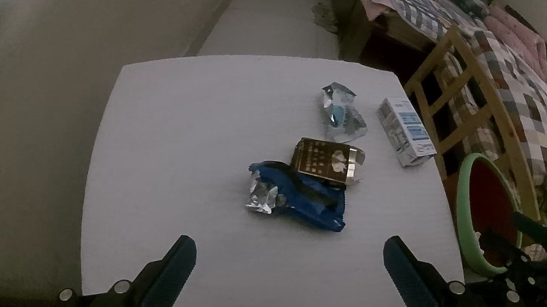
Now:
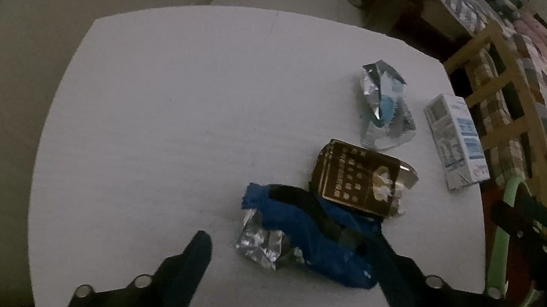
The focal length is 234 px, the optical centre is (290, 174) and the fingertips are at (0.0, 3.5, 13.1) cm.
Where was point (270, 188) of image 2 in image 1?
[264, 162]
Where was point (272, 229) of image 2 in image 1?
[269, 182]
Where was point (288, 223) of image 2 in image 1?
[278, 182]
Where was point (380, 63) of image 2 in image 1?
[334, 84]
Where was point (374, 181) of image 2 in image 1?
[332, 160]
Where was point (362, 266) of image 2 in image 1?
[332, 217]
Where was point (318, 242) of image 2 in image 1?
[299, 198]
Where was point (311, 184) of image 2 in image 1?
[291, 164]
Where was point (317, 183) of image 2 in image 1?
[294, 163]
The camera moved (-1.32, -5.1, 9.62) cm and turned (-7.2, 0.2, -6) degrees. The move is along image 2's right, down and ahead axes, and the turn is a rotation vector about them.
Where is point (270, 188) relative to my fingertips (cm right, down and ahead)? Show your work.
Match in image 1: (264, 162)
Lens distortion: small
Corrected for the turn = (264, 162) rotated by (7.2, -0.2, 6) degrees = (266, 129)
Disparity in y = 129 − 188 = -59 px
Pixels from centre = 129 − 174 = -45 px
Depth = (focal length × move down − pixels from centre × move ahead) ÷ disparity = (234 × (-5.1) − (-45) × 9.62) ÷ (-59) = (-1193.4 − (-432.9)) ÷ (-59) = -760.5 ÷ (-59) = 12.9 cm
Right of the camera = (x − centre x) × depth ÷ focal length = (270 − 290) × 12.9 ÷ 234 = -1.1 cm
Down from the camera = (y − centre y) × depth ÷ focal length = (188 − 174) × 12.9 ÷ 234 = 0.8 cm
From the fingertips = (right, down, depth) − fingertips = (-1.1, 0.8, 12.9) − (0.0, 3.5, 13.1) = (-1.1, -2.7, -0.2) cm
Is that point where the fingertips would close? no
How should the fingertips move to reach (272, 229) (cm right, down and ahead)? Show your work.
Match in image 1: (269, 182)
Lens distortion: small
Corrected for the turn = (269, 182) rotated by (7.2, -0.2, 6) degrees = (269, 150)
Disparity in y = 150 − 229 = -79 px
Pixels from centre = 150 − 174 = -24 px
Depth = (focal length × move down − pixels from centre × move ahead) ÷ disparity = (234 × (-5.1) − (-24) × 9.62) ÷ (-79) = (-1193.4 − (-230.88)) ÷ (-79) = -962.52 ÷ (-79) = 12.2 cm
Right of the camera = (x − centre x) × depth ÷ focal length = (272 − 290) × 12.2 ÷ 234 = -0.9 cm
Down from the camera = (y − centre y) × depth ÷ focal length = (229 − 174) × 12.2 ÷ 234 = 2.9 cm
From the fingertips = (right, down, depth) − fingertips = (-0.9, 2.9, 12.2) − (0.0, 3.5, 13.1) = (-0.9, -0.6, -0.9) cm
Is that point where the fingertips would close? yes
